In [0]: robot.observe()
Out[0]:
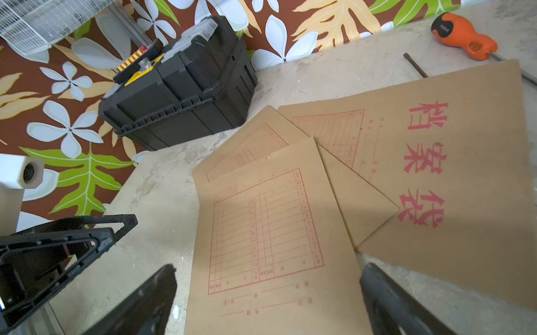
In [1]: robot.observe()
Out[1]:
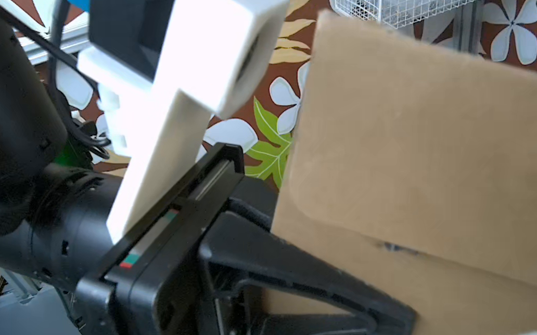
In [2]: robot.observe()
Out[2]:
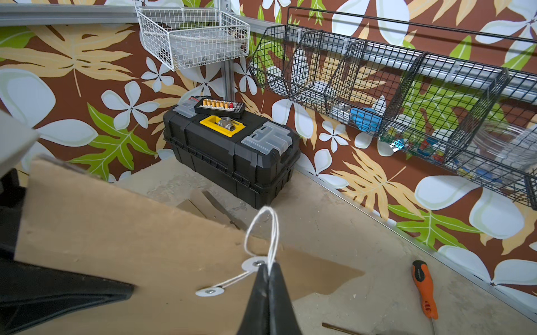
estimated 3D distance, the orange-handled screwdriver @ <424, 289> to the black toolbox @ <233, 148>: 53 centimetres
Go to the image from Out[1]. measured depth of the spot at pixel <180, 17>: 9 centimetres
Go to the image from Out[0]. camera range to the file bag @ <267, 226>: 28 centimetres
